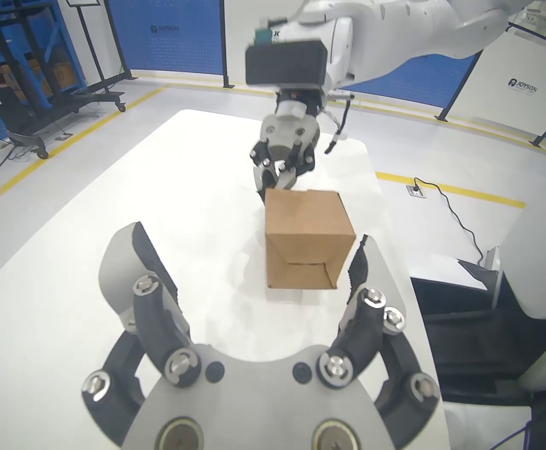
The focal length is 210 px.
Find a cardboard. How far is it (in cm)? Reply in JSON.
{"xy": [309, 233], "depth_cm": 18.3}
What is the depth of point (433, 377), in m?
0.222
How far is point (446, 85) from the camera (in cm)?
229.5
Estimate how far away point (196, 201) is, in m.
0.382
